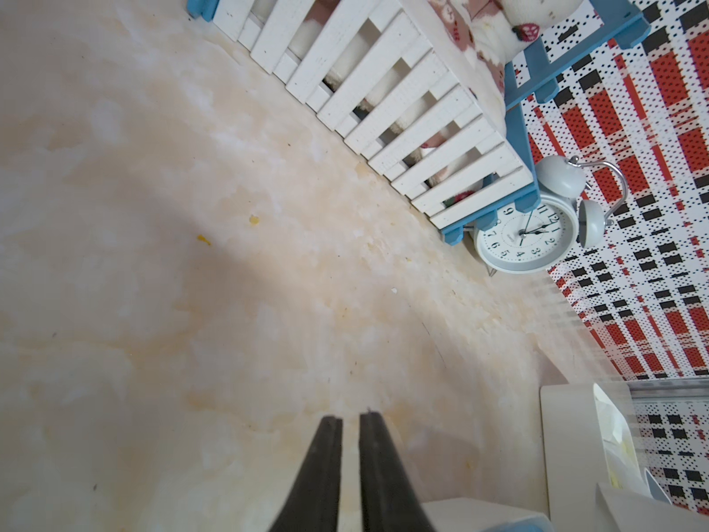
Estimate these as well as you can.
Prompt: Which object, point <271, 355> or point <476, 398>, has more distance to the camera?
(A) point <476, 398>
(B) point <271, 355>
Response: A

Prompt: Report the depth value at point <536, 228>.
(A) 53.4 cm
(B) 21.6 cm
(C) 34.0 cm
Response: C

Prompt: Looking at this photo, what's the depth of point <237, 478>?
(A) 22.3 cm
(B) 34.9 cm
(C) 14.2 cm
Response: C

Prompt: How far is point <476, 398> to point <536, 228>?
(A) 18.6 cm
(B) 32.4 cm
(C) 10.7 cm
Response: A

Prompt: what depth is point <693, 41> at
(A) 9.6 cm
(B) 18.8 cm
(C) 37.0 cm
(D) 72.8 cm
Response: C

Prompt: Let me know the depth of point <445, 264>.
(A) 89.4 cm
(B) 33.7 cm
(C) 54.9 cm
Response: B

